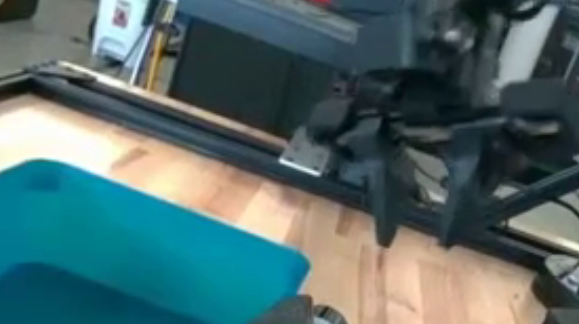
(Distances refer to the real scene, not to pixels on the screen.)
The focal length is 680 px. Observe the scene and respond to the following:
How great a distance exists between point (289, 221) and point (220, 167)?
13.3 centimetres

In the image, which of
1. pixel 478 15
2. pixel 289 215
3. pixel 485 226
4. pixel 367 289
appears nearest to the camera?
pixel 478 15

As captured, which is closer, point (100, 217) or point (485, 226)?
point (100, 217)

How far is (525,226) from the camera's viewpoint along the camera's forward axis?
0.89 m

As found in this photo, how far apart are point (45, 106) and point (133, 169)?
0.539 ft

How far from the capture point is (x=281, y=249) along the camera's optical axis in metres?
0.43

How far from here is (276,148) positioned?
0.86m

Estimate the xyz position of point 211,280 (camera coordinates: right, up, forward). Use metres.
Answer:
(-0.049, -0.078, 0.448)

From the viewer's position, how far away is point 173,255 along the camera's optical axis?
452 millimetres

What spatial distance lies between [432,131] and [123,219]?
8.24 inches

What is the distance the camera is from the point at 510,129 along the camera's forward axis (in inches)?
16.43

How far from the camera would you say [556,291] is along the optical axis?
71.7cm

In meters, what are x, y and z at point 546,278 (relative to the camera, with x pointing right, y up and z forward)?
(0.290, -0.131, 0.734)

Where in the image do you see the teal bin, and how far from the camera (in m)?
(7, 310), 0.411 m

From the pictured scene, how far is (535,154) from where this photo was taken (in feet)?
1.38

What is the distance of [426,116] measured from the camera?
44.3 centimetres

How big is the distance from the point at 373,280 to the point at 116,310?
26.5 cm

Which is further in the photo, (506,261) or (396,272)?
(506,261)
